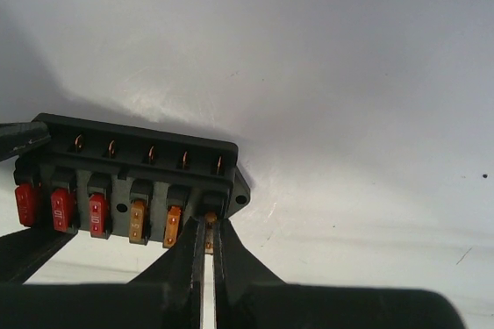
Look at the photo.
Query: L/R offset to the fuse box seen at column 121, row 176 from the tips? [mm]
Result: 33 mm to the left
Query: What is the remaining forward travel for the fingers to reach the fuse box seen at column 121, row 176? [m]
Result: 0.012 m
